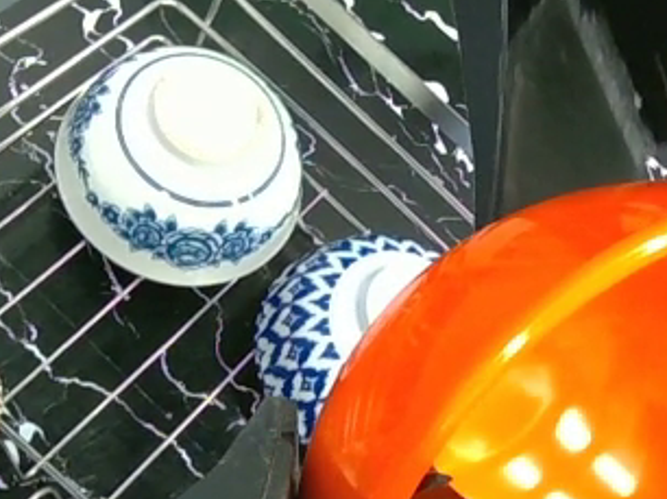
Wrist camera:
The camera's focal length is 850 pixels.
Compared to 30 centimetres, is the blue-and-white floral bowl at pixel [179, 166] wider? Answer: Nope.
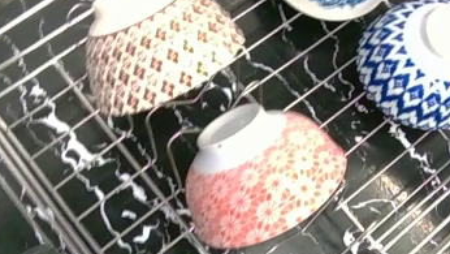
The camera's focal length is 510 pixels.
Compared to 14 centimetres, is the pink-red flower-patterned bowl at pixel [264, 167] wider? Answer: Nope.
